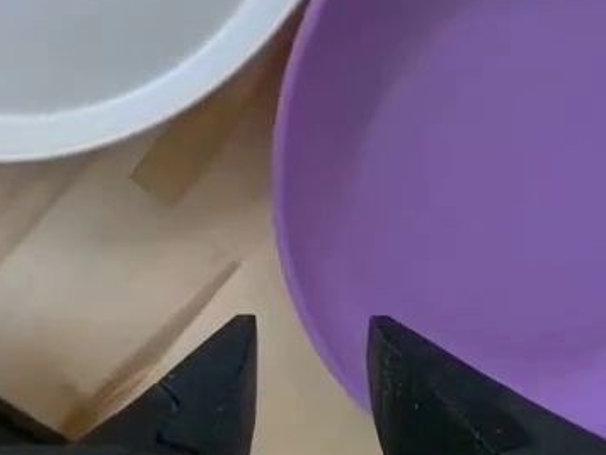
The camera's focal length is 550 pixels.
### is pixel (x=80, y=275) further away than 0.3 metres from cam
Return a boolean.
False

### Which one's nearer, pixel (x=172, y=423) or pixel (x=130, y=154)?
Pixel (x=172, y=423).

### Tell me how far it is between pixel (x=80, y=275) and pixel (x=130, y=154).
0.041 metres.

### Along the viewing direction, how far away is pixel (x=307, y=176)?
0.165 metres.

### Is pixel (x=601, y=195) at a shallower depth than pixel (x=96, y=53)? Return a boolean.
False

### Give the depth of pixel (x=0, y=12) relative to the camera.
0.144 metres.

